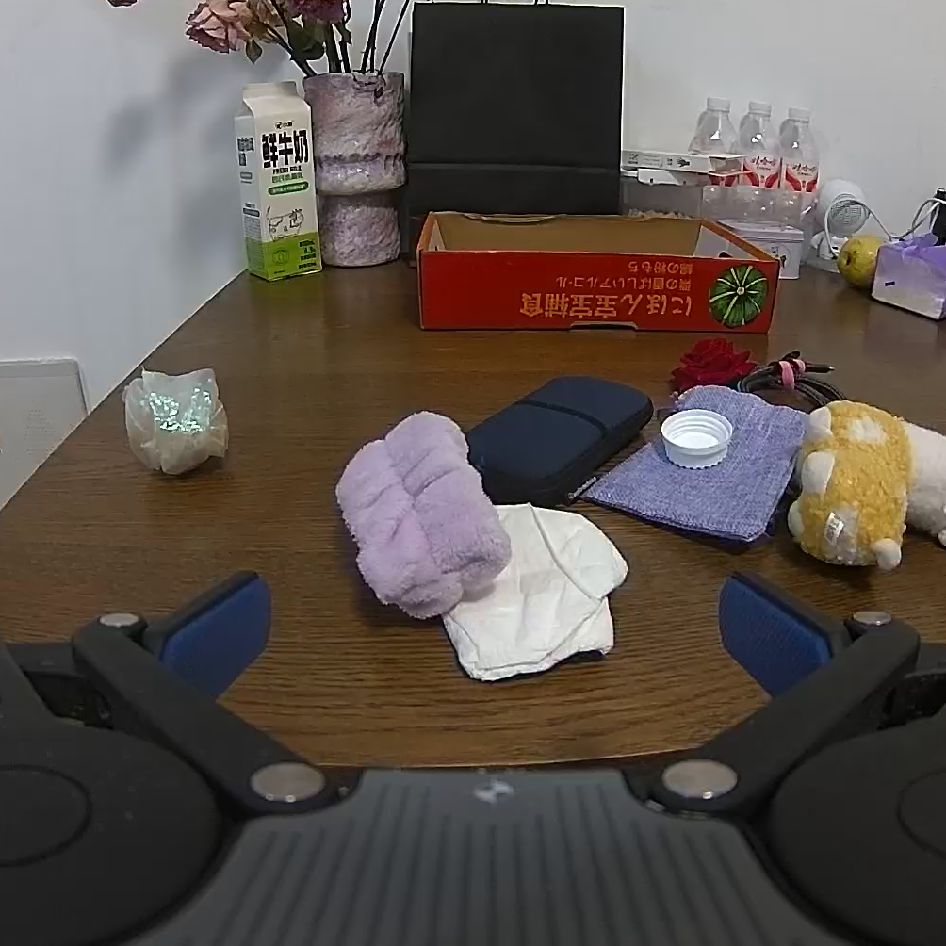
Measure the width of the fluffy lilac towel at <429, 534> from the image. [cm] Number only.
5.2
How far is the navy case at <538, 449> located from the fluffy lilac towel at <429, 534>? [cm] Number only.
11.6
